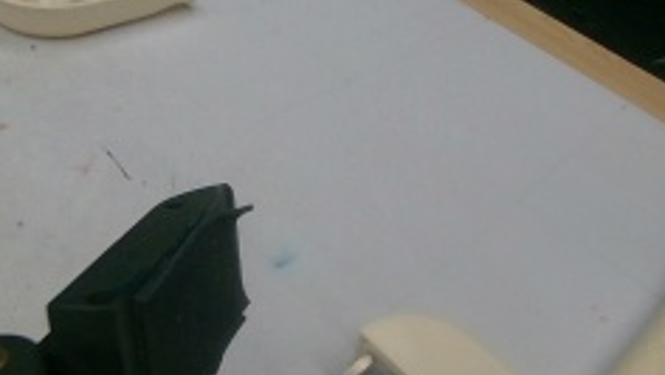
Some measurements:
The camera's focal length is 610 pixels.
From the viewpoint of this photo, the surface at [215, 9] is 0.384 meters away.
The surface at [181, 283] sits 0.081 meters from the camera.
Measured from the camera, the surface at [401, 80] sits behind the surface at [88, 133] by 0.073 meters.
